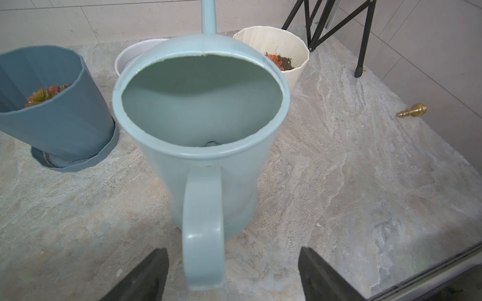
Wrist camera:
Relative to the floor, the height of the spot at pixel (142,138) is 8 inches.
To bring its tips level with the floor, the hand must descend 7 inches.
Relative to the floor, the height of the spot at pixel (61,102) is 5 inches.
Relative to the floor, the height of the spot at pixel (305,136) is 0 inches.
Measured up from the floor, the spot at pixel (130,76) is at 8 inches.
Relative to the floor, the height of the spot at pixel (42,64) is 4 inches.
